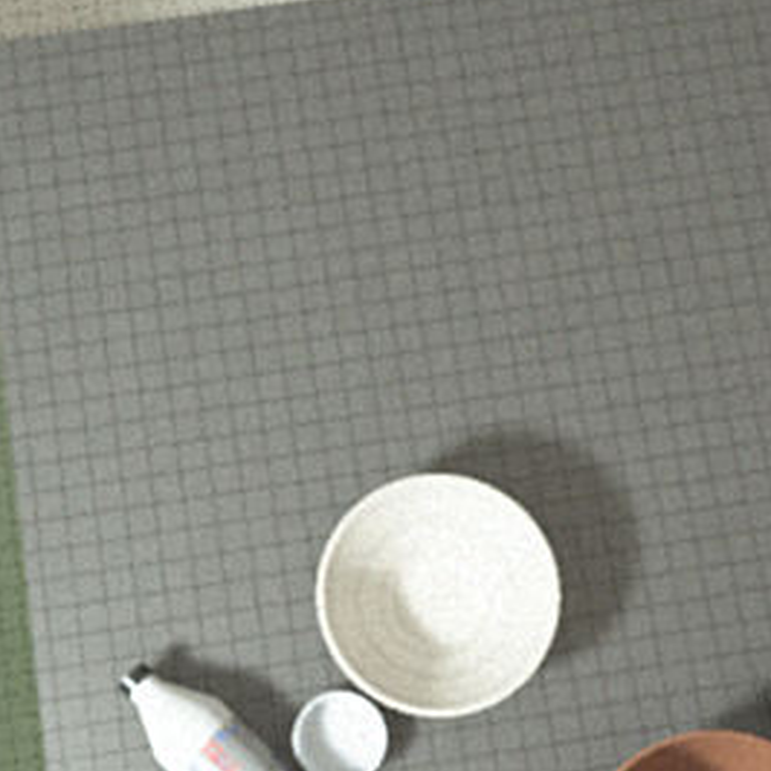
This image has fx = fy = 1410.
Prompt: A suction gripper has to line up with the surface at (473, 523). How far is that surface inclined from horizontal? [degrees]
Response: 51 degrees

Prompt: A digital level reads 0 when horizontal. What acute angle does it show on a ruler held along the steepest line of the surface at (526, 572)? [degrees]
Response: 52 degrees

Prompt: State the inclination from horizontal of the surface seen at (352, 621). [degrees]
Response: 52 degrees

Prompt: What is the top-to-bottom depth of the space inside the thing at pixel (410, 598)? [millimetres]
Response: 74 mm

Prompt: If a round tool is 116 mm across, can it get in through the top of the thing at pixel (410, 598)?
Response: yep

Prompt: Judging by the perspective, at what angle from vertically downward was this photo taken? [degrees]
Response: 15 degrees

